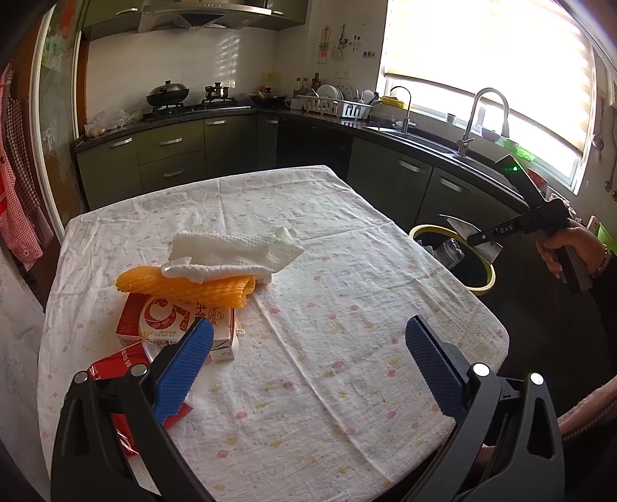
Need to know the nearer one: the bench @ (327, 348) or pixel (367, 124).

The bench @ (327, 348).

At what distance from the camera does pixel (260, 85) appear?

175.5cm.

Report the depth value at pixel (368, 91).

122.8cm.

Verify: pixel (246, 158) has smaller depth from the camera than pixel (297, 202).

No.

